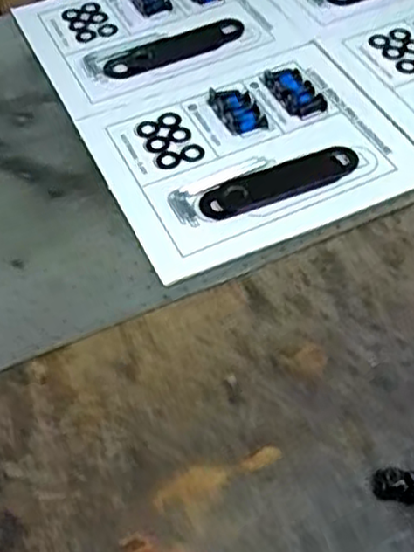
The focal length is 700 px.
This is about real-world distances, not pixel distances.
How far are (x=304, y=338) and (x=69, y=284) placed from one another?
0.164 meters

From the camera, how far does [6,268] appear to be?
491 millimetres

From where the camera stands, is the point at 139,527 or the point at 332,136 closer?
the point at 139,527

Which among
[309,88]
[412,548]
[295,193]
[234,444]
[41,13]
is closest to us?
[412,548]

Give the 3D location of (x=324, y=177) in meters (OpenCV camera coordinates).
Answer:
(0.089, -0.074, 0.528)

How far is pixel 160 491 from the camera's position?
0.396m

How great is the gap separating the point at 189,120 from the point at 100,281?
17.2cm

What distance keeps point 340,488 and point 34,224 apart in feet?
0.938

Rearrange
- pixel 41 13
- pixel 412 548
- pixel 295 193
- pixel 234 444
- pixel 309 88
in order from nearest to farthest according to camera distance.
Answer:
pixel 412 548
pixel 234 444
pixel 295 193
pixel 309 88
pixel 41 13

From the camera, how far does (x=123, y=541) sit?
377 millimetres

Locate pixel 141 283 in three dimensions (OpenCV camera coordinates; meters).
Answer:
(-0.045, 0.005, 0.482)

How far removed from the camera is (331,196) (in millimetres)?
518

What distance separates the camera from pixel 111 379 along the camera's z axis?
17.33 inches

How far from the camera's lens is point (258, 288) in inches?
18.83

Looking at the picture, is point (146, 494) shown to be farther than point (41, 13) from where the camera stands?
No

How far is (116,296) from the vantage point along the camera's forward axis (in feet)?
1.551

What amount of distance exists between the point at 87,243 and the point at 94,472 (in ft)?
0.562

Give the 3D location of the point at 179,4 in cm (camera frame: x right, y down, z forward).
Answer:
(-2.6, -25.9, 66.8)

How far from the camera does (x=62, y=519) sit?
389 millimetres

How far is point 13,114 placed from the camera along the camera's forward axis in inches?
23.09

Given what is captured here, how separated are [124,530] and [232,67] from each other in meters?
0.404

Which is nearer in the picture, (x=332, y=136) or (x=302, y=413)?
(x=302, y=413)

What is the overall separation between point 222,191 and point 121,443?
204 mm
